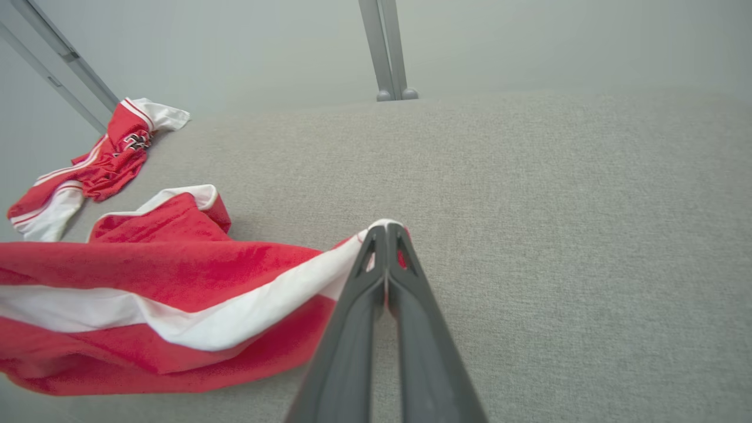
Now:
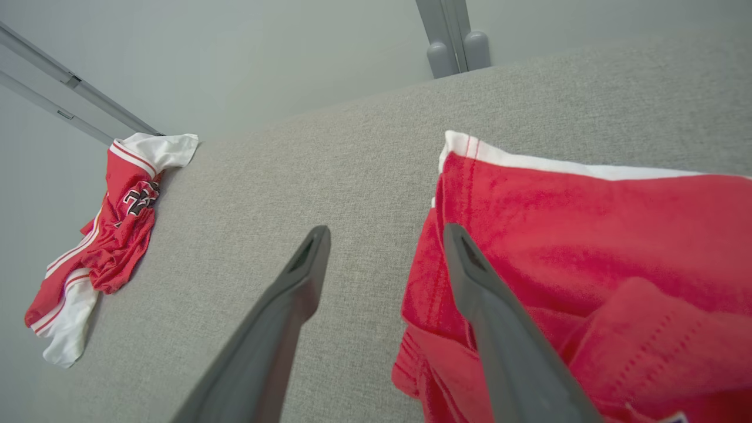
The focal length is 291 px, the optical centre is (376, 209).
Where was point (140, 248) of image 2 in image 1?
[131, 173]
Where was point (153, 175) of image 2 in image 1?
[150, 129]
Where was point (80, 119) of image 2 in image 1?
[66, 89]
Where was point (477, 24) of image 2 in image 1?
[412, 85]
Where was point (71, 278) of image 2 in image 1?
[63, 185]
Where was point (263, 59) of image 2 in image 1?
[253, 75]
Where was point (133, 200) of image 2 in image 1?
[132, 140]
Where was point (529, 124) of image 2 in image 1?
[406, 120]
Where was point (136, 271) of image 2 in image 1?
[124, 188]
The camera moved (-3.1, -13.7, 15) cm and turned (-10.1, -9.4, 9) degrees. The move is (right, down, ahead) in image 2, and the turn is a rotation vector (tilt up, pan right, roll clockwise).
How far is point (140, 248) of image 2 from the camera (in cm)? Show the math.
In image 1: (131, 173)
Lens distortion: small
Without the rotation = (131, 173) rotated by (10.1, 9.4, -9) degrees = (192, 159)
Disparity in y = 159 - 248 = -89 px
Pixels from centre = 159 - 209 = -50 px
Depth = (focal length * move down - pixels from centre * move ahead) / disparity = (291 * (-13.7) - (-50) * 15) / (-89) = (-3986.7 - (-750)) / (-89) = -3236.7 / (-89) = 36.4 cm
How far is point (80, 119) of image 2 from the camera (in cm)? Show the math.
In image 1: (66, 89)
Lens distortion: too large to triangulate
Depth by eye: about 83.9 cm
